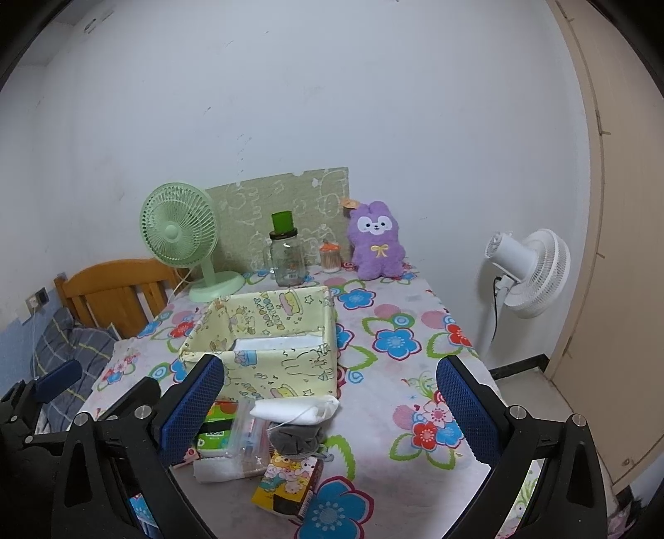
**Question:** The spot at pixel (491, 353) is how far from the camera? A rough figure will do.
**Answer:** About 98 centimetres

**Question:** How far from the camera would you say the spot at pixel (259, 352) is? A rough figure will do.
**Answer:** About 27 centimetres

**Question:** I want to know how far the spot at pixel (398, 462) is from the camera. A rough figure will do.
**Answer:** About 22 centimetres

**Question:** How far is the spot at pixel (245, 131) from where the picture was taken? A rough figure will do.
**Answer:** About 62 centimetres

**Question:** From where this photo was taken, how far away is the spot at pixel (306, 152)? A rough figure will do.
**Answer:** About 65 centimetres

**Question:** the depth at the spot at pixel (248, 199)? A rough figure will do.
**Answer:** About 71 centimetres

